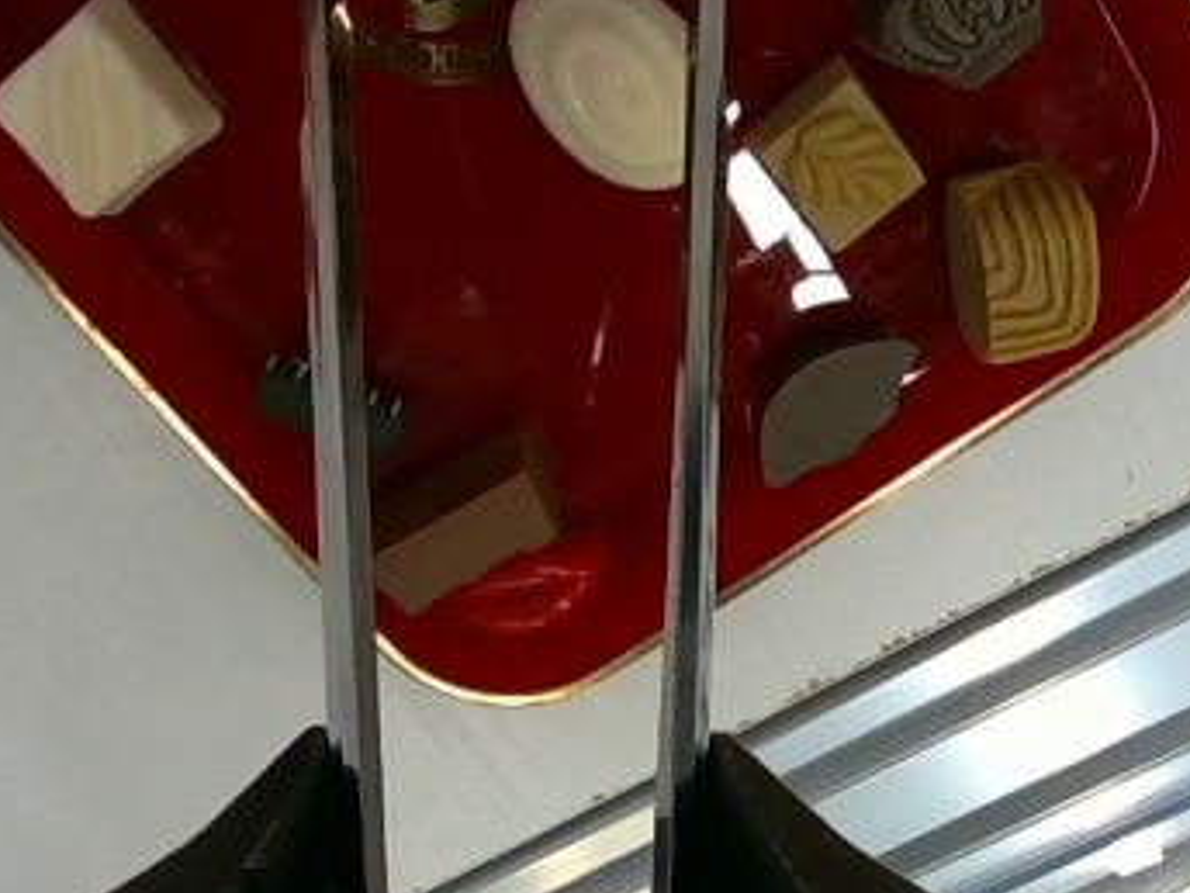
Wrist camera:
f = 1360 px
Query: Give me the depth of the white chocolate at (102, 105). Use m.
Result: Depth: 0.207 m.
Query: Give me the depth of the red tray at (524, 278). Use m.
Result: Depth: 0.233 m.
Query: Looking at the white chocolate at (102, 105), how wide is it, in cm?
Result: I'd say 2.8 cm.
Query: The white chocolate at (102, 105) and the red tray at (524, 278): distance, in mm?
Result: 72 mm
